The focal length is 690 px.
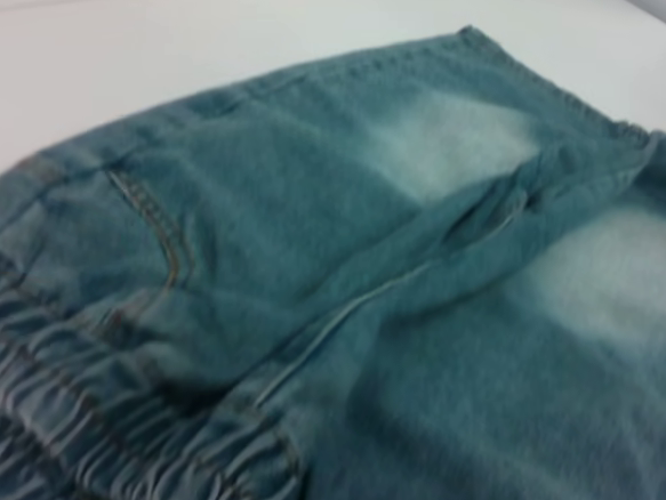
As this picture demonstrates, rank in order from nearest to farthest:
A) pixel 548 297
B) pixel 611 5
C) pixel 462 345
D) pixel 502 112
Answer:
pixel 462 345
pixel 548 297
pixel 502 112
pixel 611 5

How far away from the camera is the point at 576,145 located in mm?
412

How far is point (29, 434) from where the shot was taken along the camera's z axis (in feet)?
0.695

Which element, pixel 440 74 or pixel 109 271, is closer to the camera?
pixel 109 271

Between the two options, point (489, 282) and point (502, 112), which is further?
point (502, 112)

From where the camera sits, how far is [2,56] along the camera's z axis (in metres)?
0.367

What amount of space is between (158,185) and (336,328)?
0.112 m

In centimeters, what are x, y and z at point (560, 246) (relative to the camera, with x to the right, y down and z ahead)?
(12.7, -0.2, 39.0)

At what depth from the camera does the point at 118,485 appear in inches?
8.17

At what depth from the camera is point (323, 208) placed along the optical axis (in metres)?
0.348

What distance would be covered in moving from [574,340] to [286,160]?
0.170m

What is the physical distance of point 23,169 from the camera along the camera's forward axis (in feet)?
0.954

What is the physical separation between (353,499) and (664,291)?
9.52 inches

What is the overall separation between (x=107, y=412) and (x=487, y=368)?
161mm

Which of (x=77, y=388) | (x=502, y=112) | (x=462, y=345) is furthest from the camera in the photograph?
(x=502, y=112)

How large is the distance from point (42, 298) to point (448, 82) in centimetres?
33.8

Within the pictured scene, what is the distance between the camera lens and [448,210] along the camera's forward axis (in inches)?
13.85

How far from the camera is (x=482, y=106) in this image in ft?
1.591

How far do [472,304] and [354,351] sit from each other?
89 millimetres

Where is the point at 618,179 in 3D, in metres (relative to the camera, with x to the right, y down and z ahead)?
(0.165, -0.041, 0.405)

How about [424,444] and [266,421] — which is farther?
[424,444]

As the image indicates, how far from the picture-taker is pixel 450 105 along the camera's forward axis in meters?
0.472

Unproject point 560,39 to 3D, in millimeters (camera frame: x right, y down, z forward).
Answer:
(211, -196, 651)
